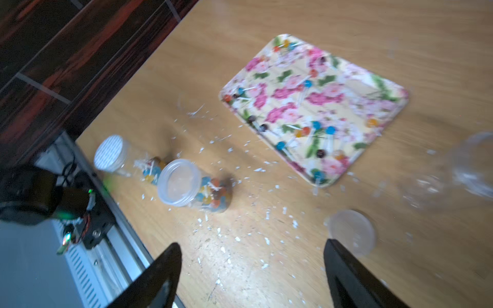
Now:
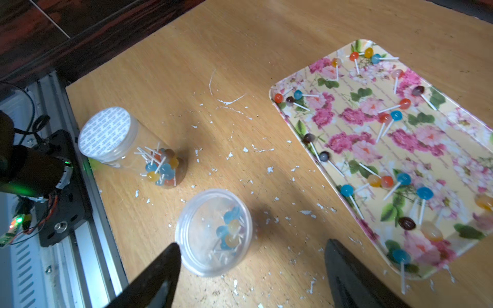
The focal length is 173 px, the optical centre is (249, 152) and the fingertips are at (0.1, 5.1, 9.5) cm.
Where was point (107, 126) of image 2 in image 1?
[109, 148]
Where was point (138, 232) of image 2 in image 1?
[149, 221]
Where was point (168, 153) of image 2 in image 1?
[156, 159]
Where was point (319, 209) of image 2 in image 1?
[266, 164]
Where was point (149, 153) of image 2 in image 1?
[143, 162]
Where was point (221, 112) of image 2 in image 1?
[190, 121]
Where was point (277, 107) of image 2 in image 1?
[227, 104]
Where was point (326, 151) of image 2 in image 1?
[264, 124]
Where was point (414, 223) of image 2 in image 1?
[323, 151]
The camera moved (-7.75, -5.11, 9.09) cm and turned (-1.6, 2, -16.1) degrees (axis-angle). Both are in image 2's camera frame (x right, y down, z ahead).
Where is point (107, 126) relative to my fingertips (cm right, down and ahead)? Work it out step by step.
In image 1: (109, 148)
Lens distortion: small
With the camera's turn undone = (109, 148) rotated by (1.6, -2, 16.1) degrees = (106, 102)
Parallax in y = 102 - 126 = -24 px
Pixels from centre = 102 - 152 = -50 px
Depth = (focal length × move down - pixels from centre × move ahead) / parallax = (173 × (-5.11) - (-50) × 9.09) / (-24) = (-884.03 - (-454.5)) / (-24) = -429.53 / (-24) = 17.9 cm
Right of the camera ≈ -14.8 cm
Down from the camera ≈ -2.5 cm
Offset = (right, down, depth) - fingertips = (-14.8, -2.5, 17.9) - (0.1, 5.1, 9.5) = (-14.9, -7.6, 8.4) cm
Between the fingers? no
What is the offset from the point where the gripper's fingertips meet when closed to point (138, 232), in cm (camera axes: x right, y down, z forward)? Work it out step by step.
In image 1: (149, 221)
Lens distortion: small
With the camera's turn undone = (149, 221) rotated by (1.6, -2, 16.1) degrees = (127, 185)
Parallax in y = 185 - 232 = -47 px
Pixels from centre = 185 - 152 = 33 px
Depth = (focal length × move down - pixels from centre × move ahead) / parallax = (173 × (-5.11) - 33 × 9.09) / (-47) = (-884.03 - 299.97) / (-47) = -1184 / (-47) = 25.2 cm
Right of the camera ≈ -16.4 cm
Down from the camera ≈ 10.9 cm
Offset = (right, down, depth) - fingertips = (-16.4, 10.9, 25.2) - (0.1, 5.1, 9.5) = (-16.5, 5.8, 15.7) cm
Between the fingers? no
